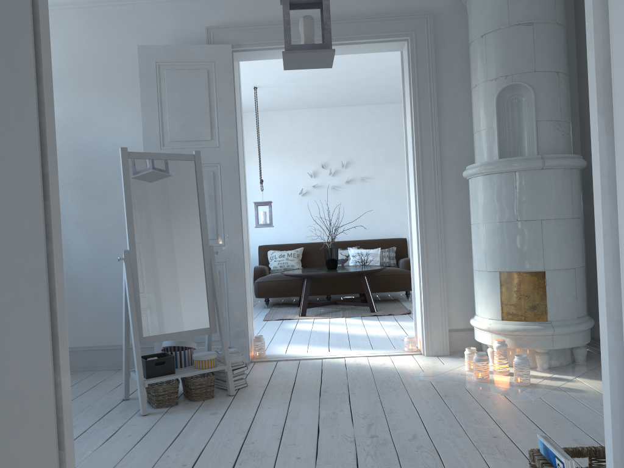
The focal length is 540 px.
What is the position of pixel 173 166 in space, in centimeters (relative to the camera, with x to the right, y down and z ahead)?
(-84, -47, 329)

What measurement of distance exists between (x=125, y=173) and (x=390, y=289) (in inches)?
178

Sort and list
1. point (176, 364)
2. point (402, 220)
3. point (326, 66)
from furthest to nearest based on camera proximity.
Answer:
point (402, 220), point (176, 364), point (326, 66)

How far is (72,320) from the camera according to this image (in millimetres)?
4094

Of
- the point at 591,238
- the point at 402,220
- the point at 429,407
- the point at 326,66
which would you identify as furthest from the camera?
the point at 402,220

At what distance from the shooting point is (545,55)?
3.38 metres

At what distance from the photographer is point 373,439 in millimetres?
2422

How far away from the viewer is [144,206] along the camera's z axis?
3167 mm

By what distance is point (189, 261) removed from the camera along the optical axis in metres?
3.28

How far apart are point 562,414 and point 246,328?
2.17 metres

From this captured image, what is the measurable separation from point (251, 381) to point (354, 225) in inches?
186

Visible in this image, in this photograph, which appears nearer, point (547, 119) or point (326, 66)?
point (326, 66)

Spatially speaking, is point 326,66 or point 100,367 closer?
point 326,66

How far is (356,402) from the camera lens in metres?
2.94

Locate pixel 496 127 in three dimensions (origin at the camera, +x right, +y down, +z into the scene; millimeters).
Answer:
(1192, -749, 3482)

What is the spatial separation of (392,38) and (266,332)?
2.93m

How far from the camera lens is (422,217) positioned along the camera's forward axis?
394 cm

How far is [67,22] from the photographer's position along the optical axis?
4.06 m

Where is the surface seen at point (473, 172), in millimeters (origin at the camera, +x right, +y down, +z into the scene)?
(1064, -470, 3567)

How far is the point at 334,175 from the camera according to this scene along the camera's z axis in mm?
7977

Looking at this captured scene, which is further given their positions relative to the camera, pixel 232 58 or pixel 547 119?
pixel 232 58

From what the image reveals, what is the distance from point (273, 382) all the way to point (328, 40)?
6.94 ft

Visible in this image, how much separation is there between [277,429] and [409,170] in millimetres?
2338
